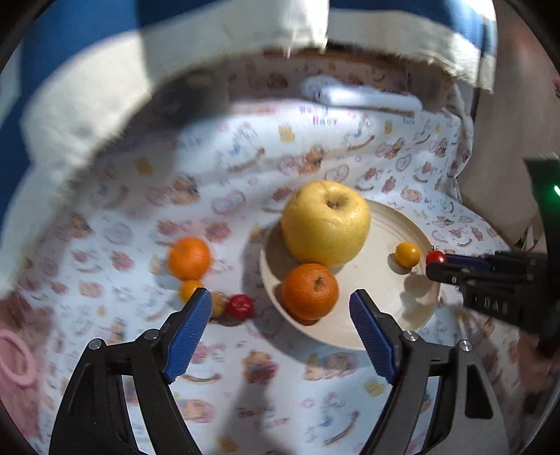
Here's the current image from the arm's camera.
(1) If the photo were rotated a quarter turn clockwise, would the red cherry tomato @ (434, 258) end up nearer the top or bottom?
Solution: bottom
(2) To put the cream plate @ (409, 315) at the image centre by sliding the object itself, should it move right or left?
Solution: left
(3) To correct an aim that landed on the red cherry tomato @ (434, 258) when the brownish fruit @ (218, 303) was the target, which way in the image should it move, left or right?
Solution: left
